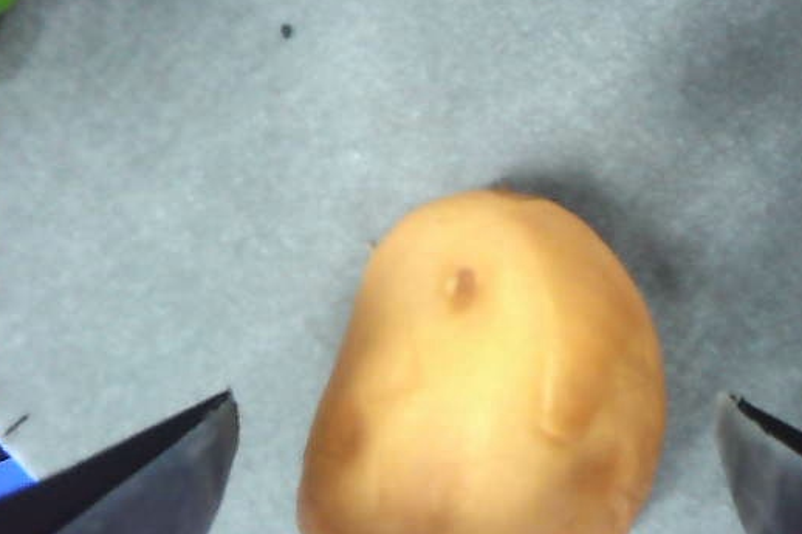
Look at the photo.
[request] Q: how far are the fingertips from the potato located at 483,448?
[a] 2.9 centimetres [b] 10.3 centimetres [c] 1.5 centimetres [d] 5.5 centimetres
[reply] [a] 2.9 centimetres
